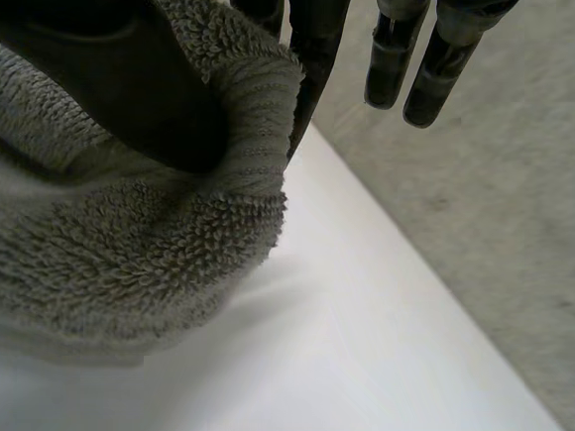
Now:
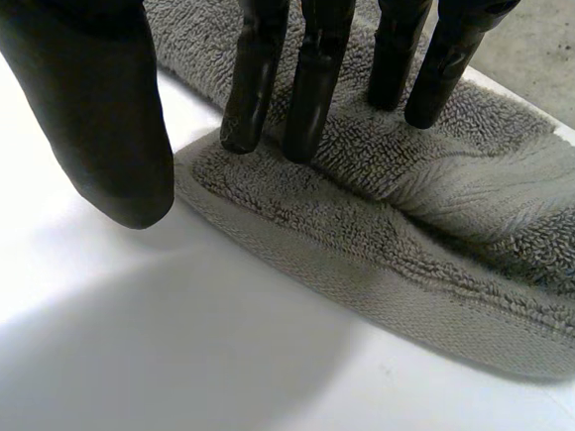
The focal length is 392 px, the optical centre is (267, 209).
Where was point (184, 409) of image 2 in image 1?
out of view
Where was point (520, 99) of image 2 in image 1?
[398, 232]
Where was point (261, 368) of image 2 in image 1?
out of view
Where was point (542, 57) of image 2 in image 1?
[422, 202]
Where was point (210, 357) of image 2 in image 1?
out of view
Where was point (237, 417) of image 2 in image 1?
out of view
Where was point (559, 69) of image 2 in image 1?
[432, 217]
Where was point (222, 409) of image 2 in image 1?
out of view
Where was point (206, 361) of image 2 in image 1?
out of view
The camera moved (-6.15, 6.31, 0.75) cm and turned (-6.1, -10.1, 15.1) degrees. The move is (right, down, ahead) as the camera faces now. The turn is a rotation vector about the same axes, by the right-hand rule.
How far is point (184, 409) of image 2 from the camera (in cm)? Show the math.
Same point in image 1: out of view, so can't triangulate
Estimated depth ≈ 16.6 cm
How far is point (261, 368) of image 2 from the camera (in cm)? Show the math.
Same point in image 1: out of view, so can't triangulate
Estimated depth ≈ 18.3 cm
